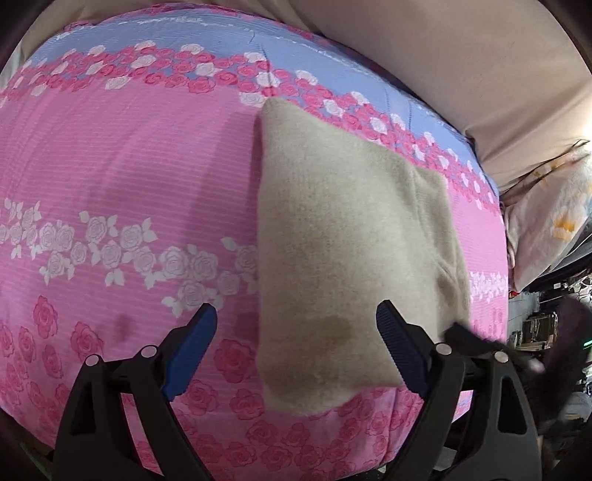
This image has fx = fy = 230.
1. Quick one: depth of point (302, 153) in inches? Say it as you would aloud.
Seven inches
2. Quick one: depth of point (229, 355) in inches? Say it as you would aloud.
Seven inches
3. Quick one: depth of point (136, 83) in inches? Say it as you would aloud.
Seven inches
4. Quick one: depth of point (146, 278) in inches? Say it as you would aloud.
Six inches
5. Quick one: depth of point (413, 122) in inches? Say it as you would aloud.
Fifteen inches
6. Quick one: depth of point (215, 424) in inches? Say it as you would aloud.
Six inches
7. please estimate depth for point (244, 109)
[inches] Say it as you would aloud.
Nine inches
